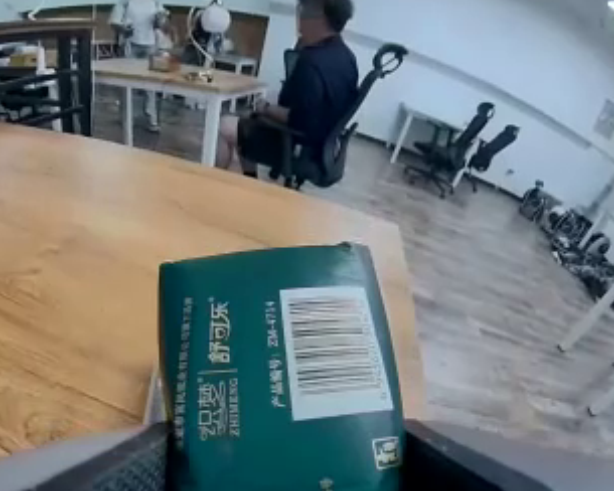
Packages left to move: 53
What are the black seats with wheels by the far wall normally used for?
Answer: They are normally used for sitting at a desk while working.
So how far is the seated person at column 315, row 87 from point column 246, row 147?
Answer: About 50 cm.
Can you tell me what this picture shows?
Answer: A green package with a barcode sits between gripper jaws by a wooden table, with people, desks and office chairs in the room behind.
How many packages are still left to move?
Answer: 53 packages
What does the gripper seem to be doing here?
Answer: It seems to be holding or picking up a green package at a wooden table.
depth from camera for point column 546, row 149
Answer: About 400 cm.
